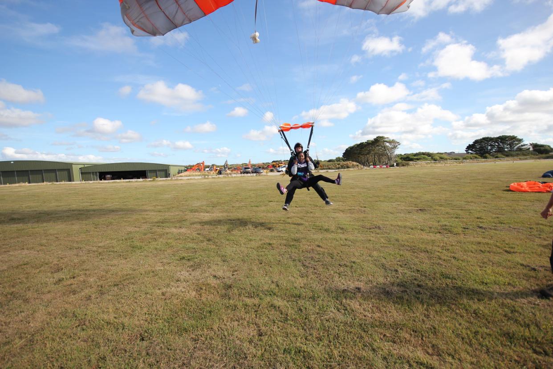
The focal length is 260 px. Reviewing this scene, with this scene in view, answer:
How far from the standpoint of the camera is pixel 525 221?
6.62 m

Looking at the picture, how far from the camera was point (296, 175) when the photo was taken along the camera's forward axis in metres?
7.93

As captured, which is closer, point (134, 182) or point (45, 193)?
point (45, 193)

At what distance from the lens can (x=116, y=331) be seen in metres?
2.90

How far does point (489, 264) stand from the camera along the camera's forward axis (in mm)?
4180

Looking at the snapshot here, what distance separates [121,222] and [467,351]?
9626mm

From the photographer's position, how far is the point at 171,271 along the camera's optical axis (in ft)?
14.9

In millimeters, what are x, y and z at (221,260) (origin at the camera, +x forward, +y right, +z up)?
(4941, -1052, -1461)

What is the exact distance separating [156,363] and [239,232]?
449 centimetres

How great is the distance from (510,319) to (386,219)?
495 centimetres

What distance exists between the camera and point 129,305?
3443 mm

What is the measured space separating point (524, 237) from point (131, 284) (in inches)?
299

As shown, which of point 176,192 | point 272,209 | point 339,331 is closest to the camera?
point 339,331

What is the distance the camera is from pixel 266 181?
2925cm

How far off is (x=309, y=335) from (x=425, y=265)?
8.66 ft

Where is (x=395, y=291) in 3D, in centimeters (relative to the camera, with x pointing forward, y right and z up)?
(353, 162, -146)

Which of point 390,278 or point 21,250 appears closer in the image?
point 390,278

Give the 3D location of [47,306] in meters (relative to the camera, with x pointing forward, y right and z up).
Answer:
(3.46, -3.07, -1.64)

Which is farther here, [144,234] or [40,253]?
[144,234]

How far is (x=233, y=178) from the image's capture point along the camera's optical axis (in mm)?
37500

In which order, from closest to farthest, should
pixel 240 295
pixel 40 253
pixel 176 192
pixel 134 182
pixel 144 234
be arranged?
pixel 240 295, pixel 40 253, pixel 144 234, pixel 176 192, pixel 134 182

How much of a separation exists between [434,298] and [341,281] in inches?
46.6

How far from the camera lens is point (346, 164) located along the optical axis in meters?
61.5
